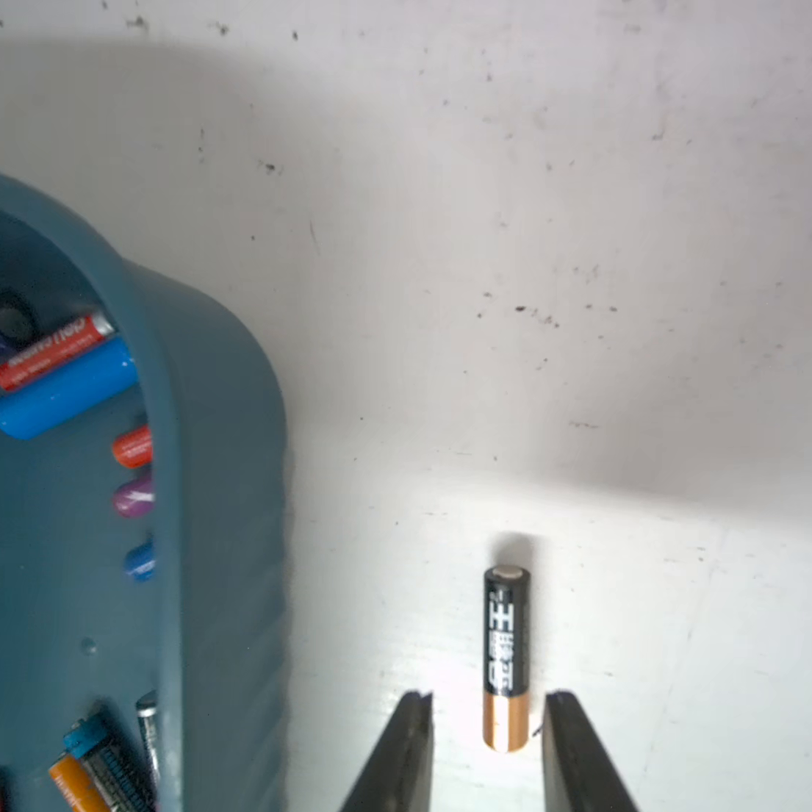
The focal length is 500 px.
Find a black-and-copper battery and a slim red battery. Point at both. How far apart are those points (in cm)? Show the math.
Black-and-copper battery: pixel (506, 580), depth ≈ 14.0 cm
Slim red battery: pixel (85, 332), depth ≈ 14.6 cm
Offset in the image plane ≈ 14.1 cm
Depth offset = 14.6 - 14.0 = 0.6 cm
Straight-line distance = √(offset in the image plane² + depth offset²) = √(14.1² + 0.6²) = 14.1 cm
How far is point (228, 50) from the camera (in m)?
0.146
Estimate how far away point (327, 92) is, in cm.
14.4
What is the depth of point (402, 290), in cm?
14.7
